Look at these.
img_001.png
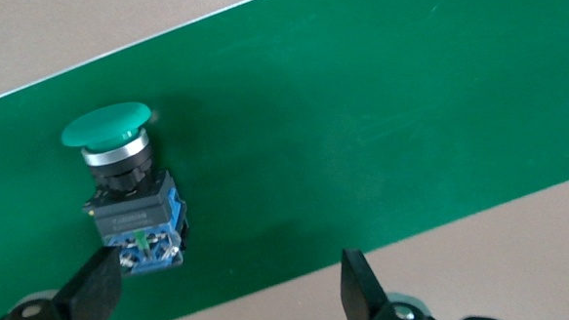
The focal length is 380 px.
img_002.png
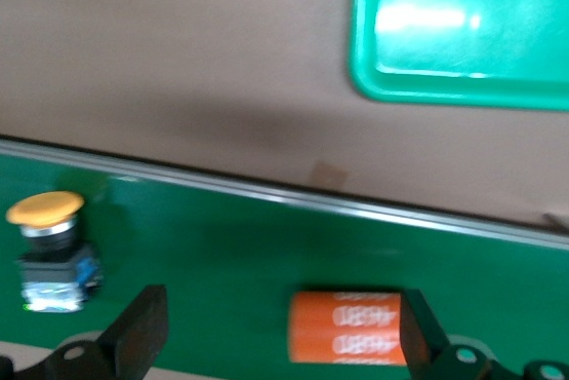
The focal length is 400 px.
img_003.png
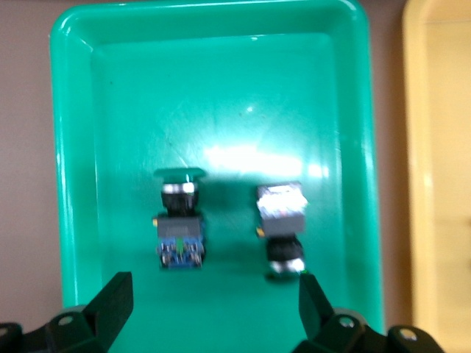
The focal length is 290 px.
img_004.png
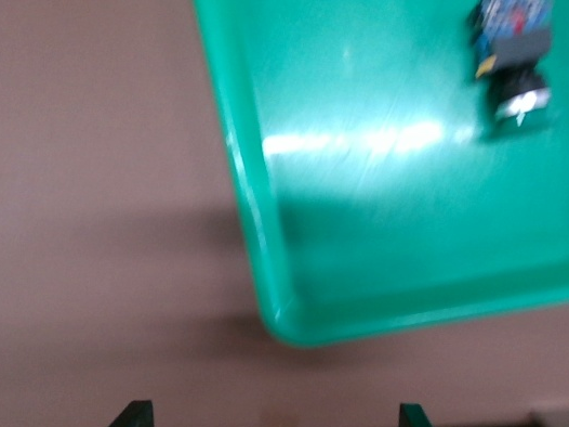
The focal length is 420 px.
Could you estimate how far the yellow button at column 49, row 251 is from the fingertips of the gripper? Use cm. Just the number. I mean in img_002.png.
19.2

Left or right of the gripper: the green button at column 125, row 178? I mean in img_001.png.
left

